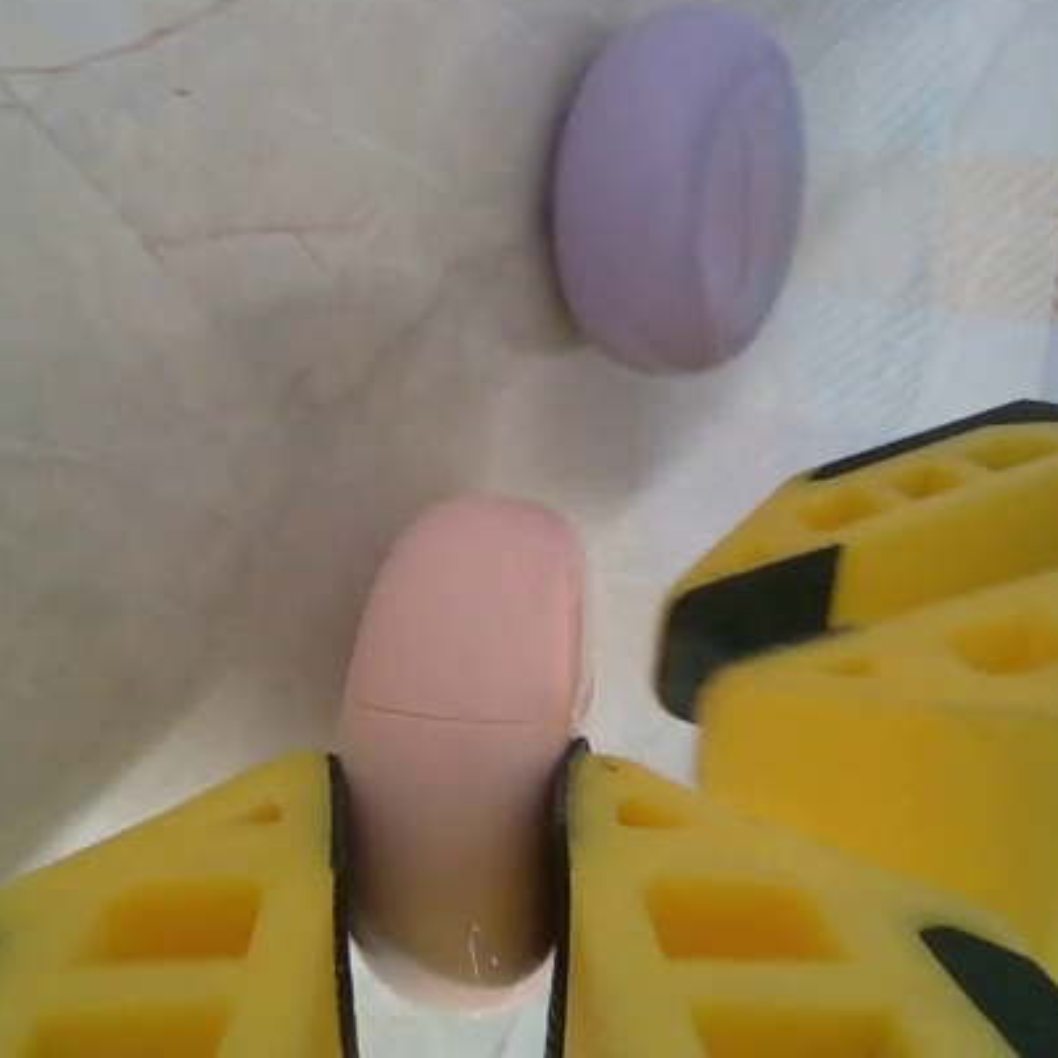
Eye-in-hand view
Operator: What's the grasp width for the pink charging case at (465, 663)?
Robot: 1.9 centimeters
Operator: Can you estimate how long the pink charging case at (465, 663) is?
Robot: 4.2 centimeters
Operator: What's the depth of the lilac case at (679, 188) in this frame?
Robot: 12.5 centimeters
